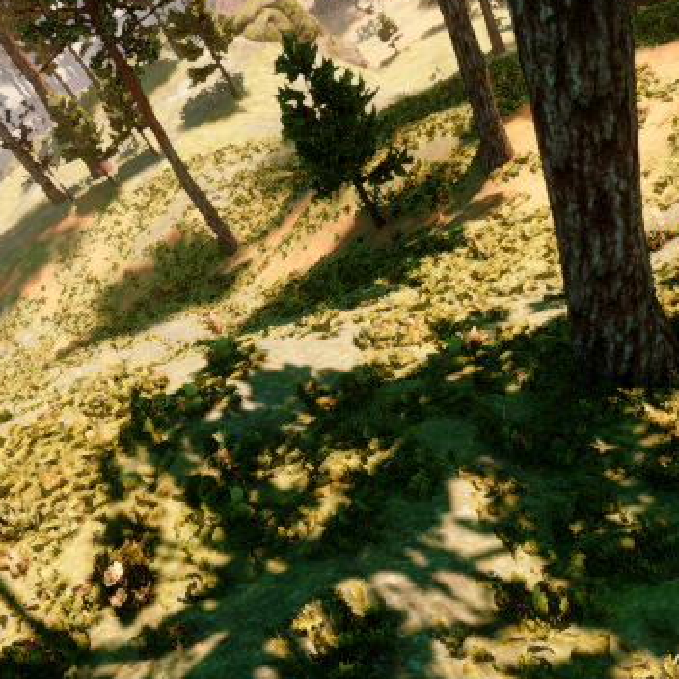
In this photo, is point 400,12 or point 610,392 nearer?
point 610,392

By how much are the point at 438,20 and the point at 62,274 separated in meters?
51.8

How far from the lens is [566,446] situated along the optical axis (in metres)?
8.12

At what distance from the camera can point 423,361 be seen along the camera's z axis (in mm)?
10592

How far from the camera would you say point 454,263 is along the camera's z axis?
14.9 meters

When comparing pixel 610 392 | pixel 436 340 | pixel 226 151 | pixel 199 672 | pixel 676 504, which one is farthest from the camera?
pixel 226 151

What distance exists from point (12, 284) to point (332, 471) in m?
35.7

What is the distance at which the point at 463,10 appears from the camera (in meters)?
16.1

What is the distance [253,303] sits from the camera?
24515 millimetres

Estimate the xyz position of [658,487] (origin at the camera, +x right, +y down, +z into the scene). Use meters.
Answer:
(3.50, 1.69, 7.37)

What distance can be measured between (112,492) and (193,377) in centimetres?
305

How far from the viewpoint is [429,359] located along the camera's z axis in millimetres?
10343

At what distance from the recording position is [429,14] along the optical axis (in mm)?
72141

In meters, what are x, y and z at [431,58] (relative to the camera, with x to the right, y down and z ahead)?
(6.77, -21.98, 53.47)

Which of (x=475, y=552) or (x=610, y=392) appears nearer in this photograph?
(x=475, y=552)

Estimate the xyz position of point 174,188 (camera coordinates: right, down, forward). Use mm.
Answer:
(-9744, -8692, 35958)

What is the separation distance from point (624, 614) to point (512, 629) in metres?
1.00

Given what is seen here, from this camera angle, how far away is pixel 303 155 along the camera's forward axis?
66.1ft

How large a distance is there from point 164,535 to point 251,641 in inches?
94.0

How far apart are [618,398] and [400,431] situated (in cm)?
289

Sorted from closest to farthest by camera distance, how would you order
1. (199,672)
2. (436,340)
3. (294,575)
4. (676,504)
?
(199,672)
(294,575)
(676,504)
(436,340)

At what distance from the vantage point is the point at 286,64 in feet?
57.4

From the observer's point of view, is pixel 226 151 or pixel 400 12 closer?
pixel 226 151
